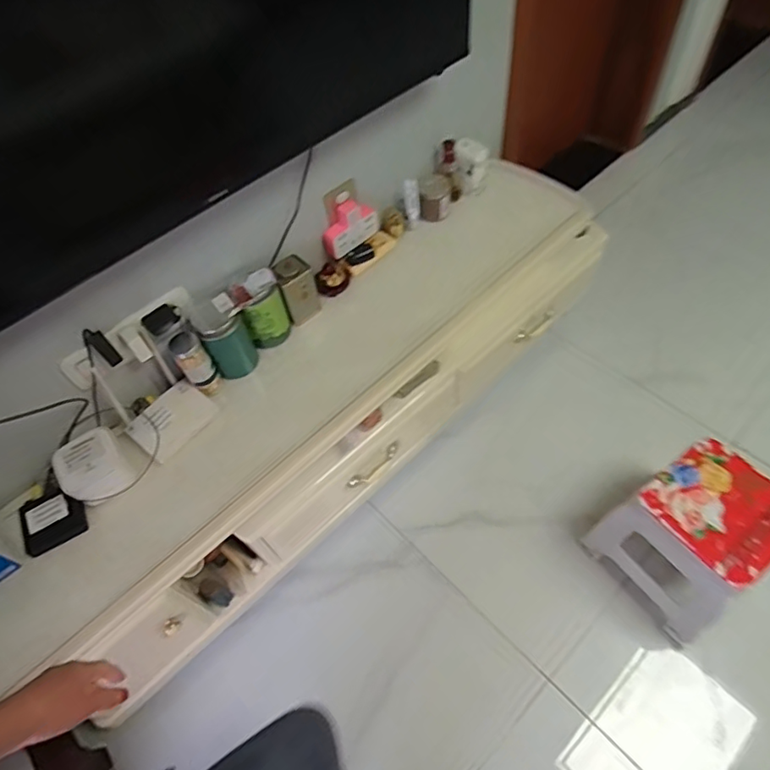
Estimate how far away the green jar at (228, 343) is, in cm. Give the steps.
Edges: (203, 299), (247, 375)
Actual size ≈ 17.8 cm
Apparent size = √((247 − 203)² + (375 − 299)²) = 88 px
Focal length ≈ 540 px
Distance = focal length × actual size ÷ apparent size = 540 × 17.8 ÷ 88 = 109.2 cm
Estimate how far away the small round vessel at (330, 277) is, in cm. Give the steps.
Edges: (314, 278), (351, 278)
Actual size ≈ 8.5 cm
Apparent size = 351 − 314 = 37 px
Distance = focal length × actual size ÷ apparent size = 540 × 8.5 ÷ 37 = 124.1 cm
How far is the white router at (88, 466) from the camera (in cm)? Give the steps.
Edges: (59, 487), (123, 452)
Actual size ≈ 13.3 cm
Apparent size = √((123 − 59)² + (487 − 452)²) = 73 px
Distance = focal length × actual size ÷ apparent size = 540 × 13.3 ÷ 73 = 98.4 cm
